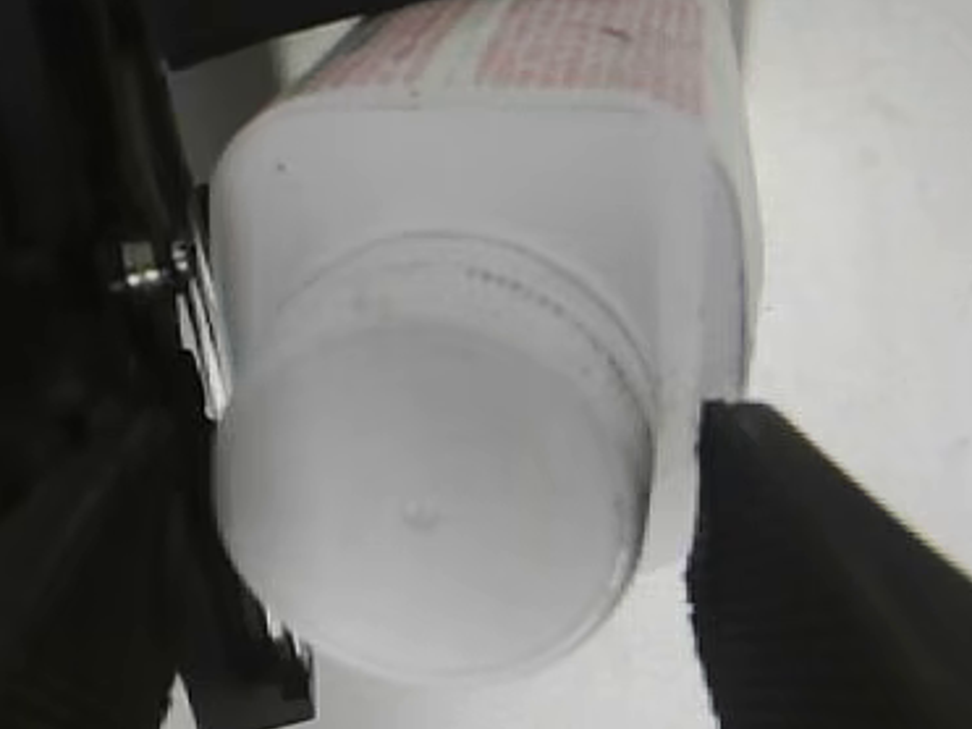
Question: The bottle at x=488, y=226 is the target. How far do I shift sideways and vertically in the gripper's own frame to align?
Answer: 5 millimeters right; 25 millimeters up

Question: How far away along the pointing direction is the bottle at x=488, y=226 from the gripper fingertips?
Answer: approximately 8 millimeters

